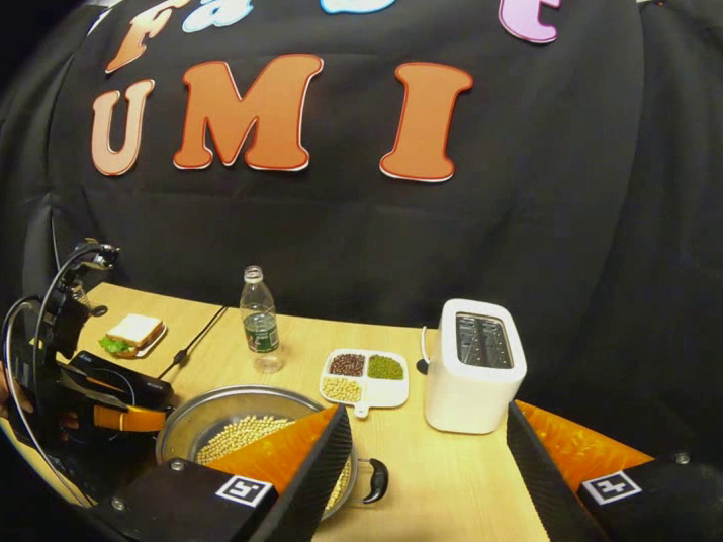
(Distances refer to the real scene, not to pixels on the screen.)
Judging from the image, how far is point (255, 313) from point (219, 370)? roughly 7 inches
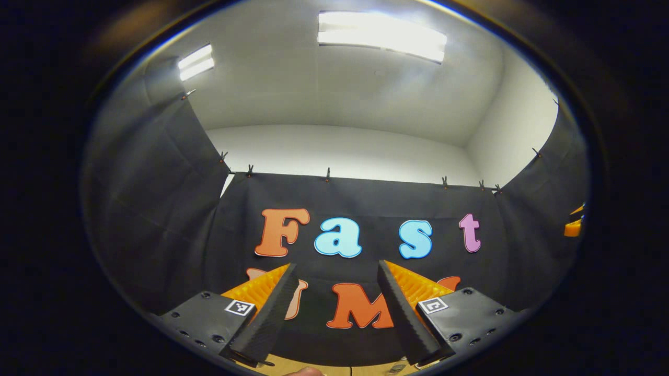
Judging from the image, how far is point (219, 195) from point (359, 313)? roughly 36 inches
